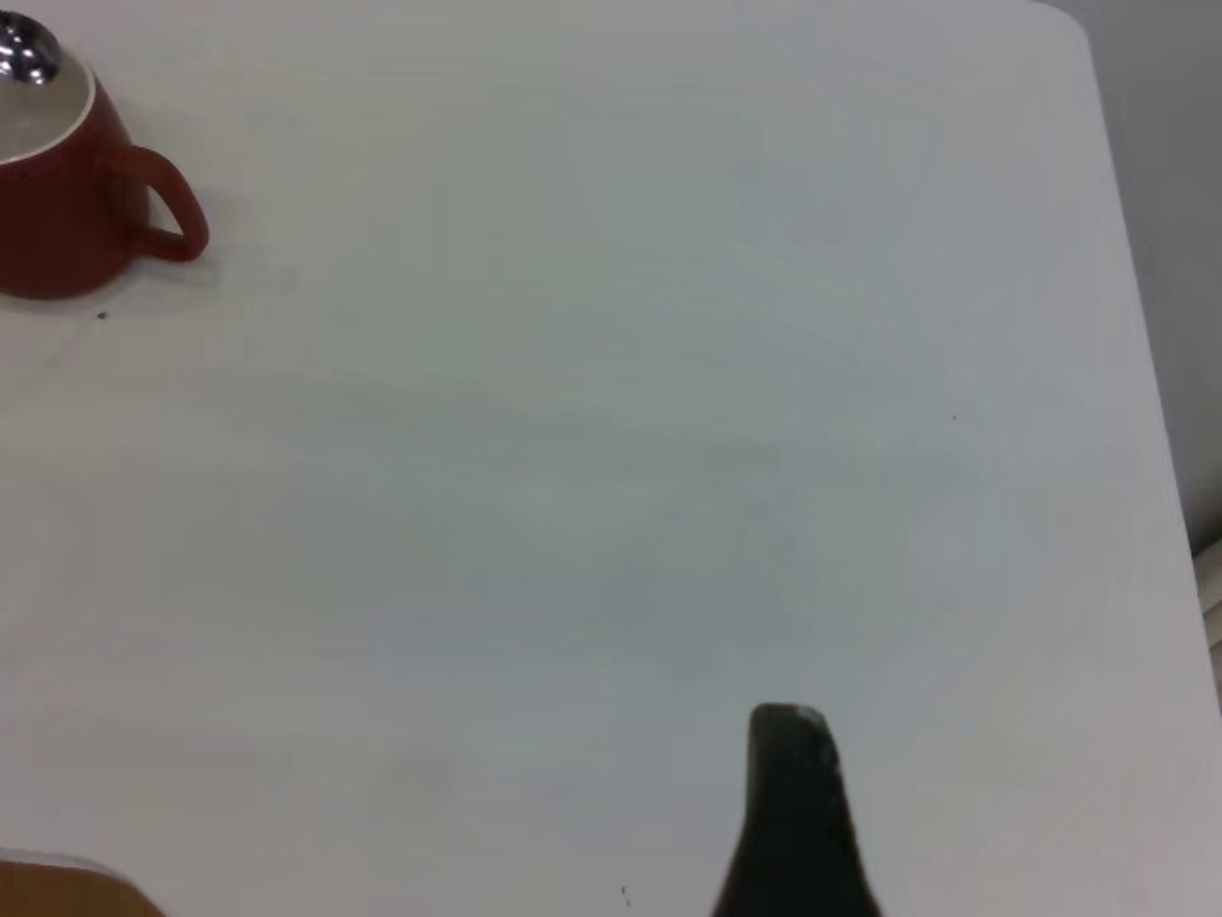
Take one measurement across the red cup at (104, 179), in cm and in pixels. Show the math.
True size ≈ 8.9 cm
Edges: (104, 90), (104, 283)
Size in pixels = 283 - 90 = 193 px
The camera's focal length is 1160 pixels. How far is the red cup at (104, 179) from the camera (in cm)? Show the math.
Depth = focal length × true size / size in pixels = 1160 × 8.9 / 193 = 53.5 cm
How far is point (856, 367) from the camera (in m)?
0.582
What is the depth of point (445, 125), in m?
0.633
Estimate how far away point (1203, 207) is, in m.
0.816
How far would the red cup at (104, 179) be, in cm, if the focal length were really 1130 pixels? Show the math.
Depth = focal length × true size / size in pixels = 1130 × 8.9 / 193 = 52.1 cm
